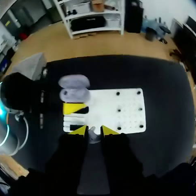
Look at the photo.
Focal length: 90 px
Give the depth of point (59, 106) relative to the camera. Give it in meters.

0.323

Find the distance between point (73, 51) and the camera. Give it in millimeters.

1406

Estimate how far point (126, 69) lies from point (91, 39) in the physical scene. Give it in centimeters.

157.3

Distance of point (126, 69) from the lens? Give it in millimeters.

338

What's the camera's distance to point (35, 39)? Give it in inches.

76.8

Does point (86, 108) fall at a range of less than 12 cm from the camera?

No.

